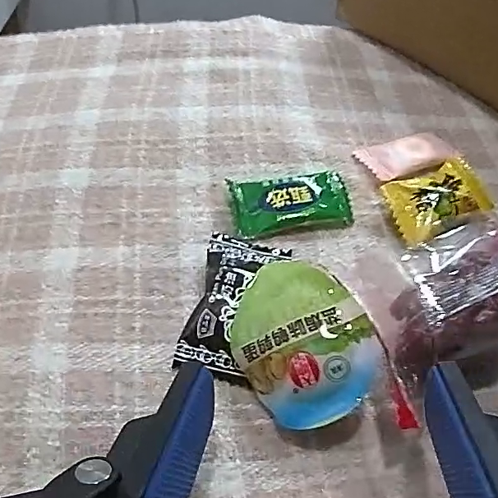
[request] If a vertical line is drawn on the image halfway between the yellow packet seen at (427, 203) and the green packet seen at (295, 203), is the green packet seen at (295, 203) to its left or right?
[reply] left
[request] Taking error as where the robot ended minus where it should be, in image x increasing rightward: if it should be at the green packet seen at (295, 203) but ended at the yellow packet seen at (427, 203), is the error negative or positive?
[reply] positive
